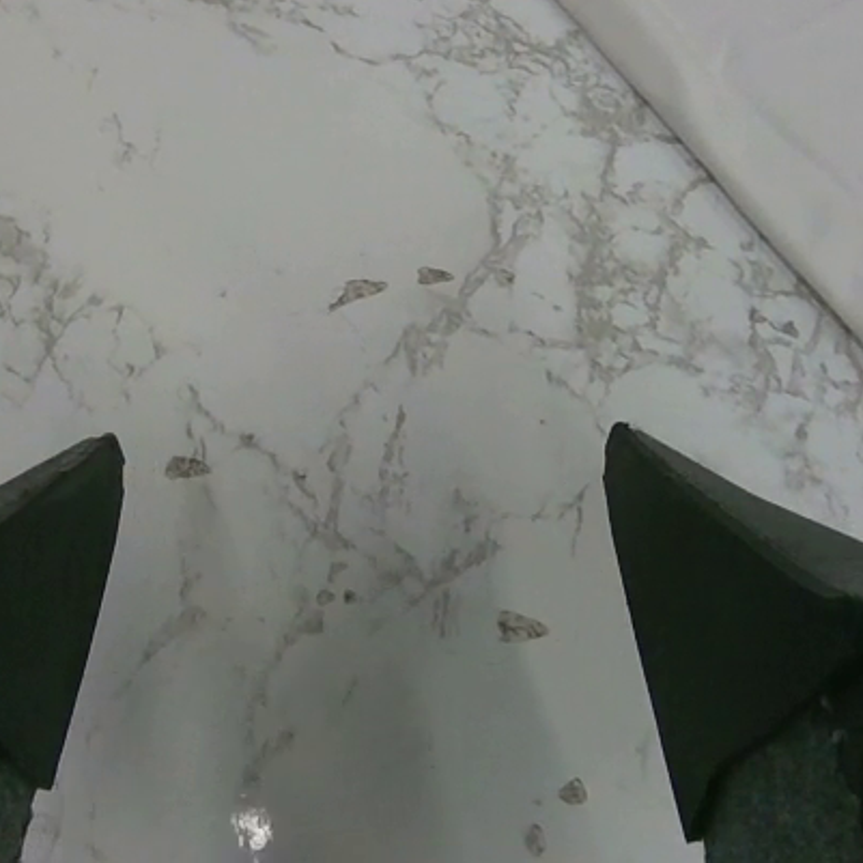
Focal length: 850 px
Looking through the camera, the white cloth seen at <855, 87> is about 0.245 m away.
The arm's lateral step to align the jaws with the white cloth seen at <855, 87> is 0.143 m to the right.
